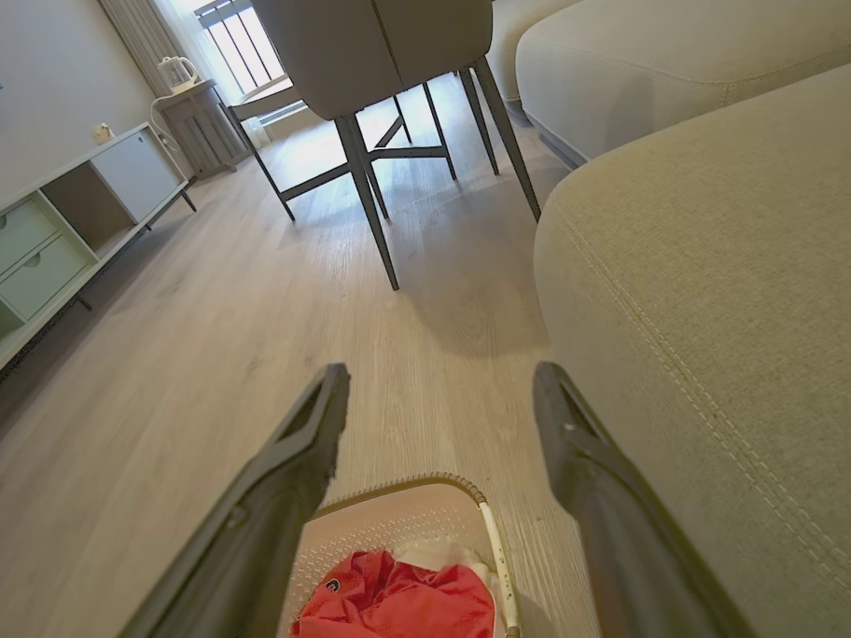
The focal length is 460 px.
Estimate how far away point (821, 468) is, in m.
0.208
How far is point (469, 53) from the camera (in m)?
0.941
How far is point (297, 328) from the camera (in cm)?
119.3
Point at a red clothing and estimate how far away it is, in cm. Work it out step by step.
Position in the image: (382, 599)
Opposite edges: (313, 595), (490, 595)
Span in pixels = 490 − 313 = 177 px
True span ≈ 19.2 cm
Distance from the camera = focal length × true span / span in pixels = 460 × 19.2 / 177 = 49.9 cm
